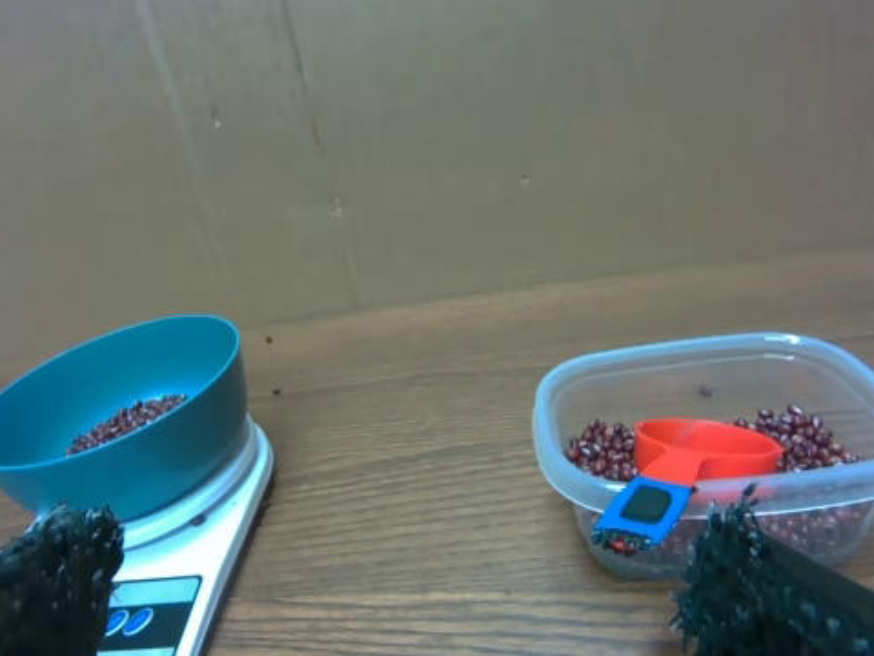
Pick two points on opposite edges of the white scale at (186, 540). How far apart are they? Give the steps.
True size ≈ 6.3 cm
Edges: (136, 519), (237, 561)
Size in pixels = sqrt((237 - 136)^2 + (561 - 519)^2) = 109 px
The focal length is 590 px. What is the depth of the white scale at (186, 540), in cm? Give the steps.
Distance = focal length * true size / size in pixels = 590 * 6.3 / 109 = 34.1 cm
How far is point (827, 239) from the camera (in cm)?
55.7
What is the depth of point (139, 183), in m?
0.618
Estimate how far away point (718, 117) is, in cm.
52.4
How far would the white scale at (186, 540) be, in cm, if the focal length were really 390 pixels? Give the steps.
Distance = focal length * true size / size in pixels = 390 * 6.3 / 109 = 22.5 cm
